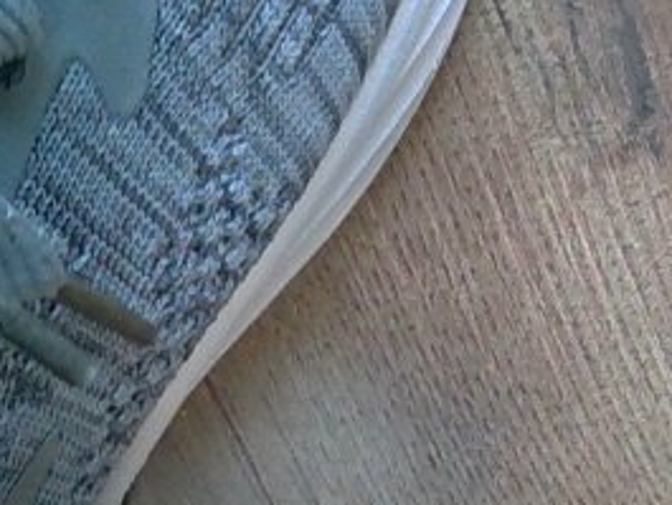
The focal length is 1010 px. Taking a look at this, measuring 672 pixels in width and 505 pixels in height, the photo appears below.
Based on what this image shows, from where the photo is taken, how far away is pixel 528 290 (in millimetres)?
154

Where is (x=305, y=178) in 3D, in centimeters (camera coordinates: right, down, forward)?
(-0.3, -0.8, 11.7)

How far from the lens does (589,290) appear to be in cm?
15.4

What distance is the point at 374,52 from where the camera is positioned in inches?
4.70

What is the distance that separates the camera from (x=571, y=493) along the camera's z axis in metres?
0.158

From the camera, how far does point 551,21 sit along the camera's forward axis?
149mm

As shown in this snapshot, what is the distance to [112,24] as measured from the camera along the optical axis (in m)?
0.088

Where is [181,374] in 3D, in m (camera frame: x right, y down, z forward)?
(-0.018, 0.015, 0.119)

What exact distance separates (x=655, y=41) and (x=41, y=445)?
10.3cm

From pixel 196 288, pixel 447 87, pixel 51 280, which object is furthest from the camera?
pixel 447 87

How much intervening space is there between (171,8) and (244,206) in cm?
2.4

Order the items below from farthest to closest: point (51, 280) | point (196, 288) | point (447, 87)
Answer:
point (447, 87) → point (196, 288) → point (51, 280)

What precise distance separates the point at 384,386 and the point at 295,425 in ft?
0.051

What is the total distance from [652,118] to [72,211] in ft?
0.306

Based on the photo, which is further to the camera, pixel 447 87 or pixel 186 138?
pixel 447 87

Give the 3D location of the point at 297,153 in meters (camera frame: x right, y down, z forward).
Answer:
(-0.004, -0.011, 0.113)

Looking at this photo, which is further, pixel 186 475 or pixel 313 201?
pixel 186 475

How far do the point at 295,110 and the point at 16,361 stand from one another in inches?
1.56

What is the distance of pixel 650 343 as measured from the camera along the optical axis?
154 mm

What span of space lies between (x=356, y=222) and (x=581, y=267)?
0.035 meters

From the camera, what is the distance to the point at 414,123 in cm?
15.3

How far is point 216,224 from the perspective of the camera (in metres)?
0.107

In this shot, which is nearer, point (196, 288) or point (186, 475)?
point (196, 288)
